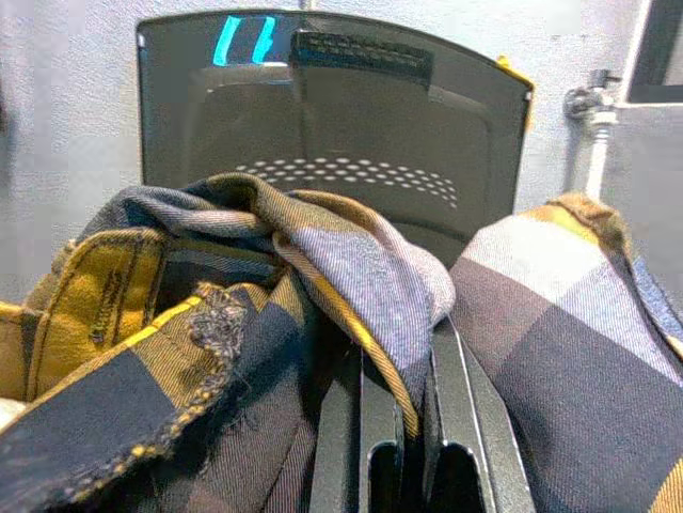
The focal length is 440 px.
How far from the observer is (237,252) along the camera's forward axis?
0.327ft

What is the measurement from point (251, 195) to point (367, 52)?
0.38 metres

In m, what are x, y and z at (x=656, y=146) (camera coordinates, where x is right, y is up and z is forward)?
(0.500, 0.172, 0.705)

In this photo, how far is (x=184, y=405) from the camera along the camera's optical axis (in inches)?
2.78

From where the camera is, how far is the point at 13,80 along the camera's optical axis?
1.545 ft

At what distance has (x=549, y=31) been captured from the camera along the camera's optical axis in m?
0.67

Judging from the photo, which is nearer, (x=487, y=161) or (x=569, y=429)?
(x=569, y=429)

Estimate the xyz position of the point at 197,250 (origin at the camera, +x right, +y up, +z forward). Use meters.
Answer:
(-0.034, 0.001, 0.100)

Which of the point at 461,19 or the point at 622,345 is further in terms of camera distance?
the point at 461,19

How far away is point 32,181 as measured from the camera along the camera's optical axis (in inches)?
19.76

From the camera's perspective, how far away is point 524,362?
0.09m

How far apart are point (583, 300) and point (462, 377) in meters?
0.04

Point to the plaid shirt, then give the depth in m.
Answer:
(352, 268), 0.083 m

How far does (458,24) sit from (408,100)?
251mm

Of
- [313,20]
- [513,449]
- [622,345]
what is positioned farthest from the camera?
[313,20]

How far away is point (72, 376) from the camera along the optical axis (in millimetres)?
72

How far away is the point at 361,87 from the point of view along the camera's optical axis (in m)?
0.44

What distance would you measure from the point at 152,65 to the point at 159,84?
0.02 m
